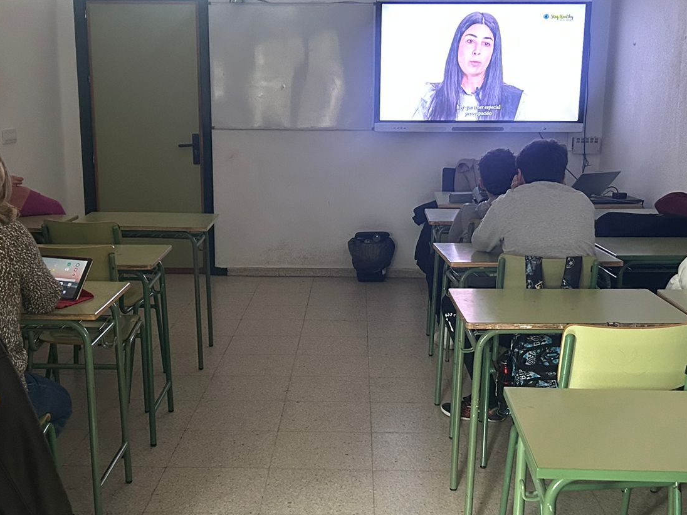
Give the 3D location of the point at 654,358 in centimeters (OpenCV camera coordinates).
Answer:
(81, 26, 222)

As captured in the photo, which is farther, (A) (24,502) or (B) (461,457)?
(B) (461,457)

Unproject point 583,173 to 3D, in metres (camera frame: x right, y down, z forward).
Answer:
(1.82, -0.64, 6.57)

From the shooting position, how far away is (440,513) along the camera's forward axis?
284 cm

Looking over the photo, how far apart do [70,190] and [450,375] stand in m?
3.74

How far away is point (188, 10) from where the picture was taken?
6522mm

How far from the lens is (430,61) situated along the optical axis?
20.7ft

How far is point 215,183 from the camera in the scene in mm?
6745

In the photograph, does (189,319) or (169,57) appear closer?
(189,319)

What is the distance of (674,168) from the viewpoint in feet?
16.9

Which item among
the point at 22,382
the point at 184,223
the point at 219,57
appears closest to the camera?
the point at 22,382

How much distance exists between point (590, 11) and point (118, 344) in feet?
15.1

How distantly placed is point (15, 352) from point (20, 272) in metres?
0.24

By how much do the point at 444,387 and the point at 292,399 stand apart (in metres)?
0.77

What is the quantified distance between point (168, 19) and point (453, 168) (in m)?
2.43

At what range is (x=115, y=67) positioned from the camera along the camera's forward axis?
21.7 feet

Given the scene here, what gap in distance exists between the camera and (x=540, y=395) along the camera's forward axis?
1957mm

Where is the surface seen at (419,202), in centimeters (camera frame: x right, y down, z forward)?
(59, -43, 672)

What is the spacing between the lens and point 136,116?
263 inches

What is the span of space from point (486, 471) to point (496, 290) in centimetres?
71

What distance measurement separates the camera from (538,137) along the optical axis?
6.53 m

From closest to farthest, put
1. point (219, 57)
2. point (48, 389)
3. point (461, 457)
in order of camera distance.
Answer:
point (48, 389)
point (461, 457)
point (219, 57)
